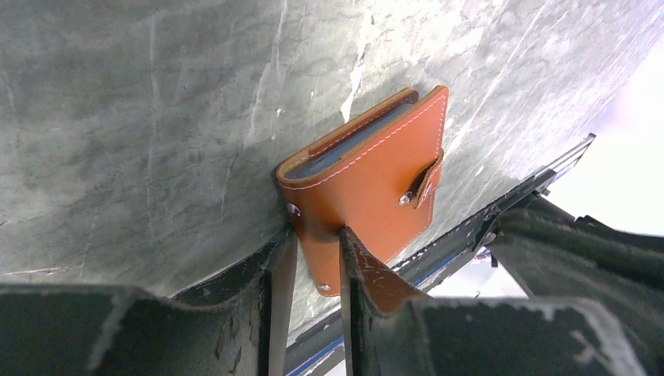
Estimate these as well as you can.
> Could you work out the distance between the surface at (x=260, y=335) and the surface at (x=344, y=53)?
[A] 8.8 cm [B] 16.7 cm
[A] 8.8 cm
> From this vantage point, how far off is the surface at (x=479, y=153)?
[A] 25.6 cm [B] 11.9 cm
[A] 25.6 cm
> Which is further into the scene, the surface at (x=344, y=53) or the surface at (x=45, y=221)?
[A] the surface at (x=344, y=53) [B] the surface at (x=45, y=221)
[A] the surface at (x=344, y=53)
